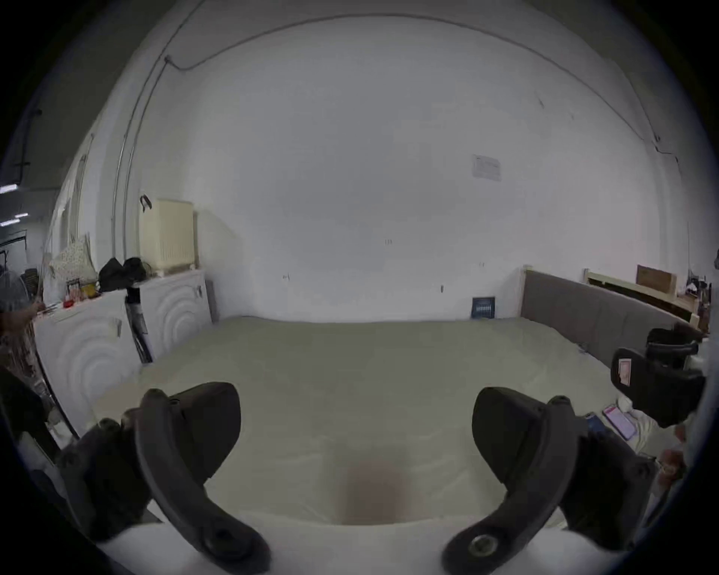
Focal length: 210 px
How far off is the point at (x=444, y=203) from whoever took this picture? Tell me briefly. Roughly 115.4 centimetres from the viewpoint.
How far off is the point at (x=234, y=252) from whoever took this picture? Tell me briefly. Roughly 130.3 centimetres from the viewpoint.
How far off is the point at (x=459, y=164) from whoever took this picture? Tell me briefly. Roughly 109.2 centimetres from the viewpoint.
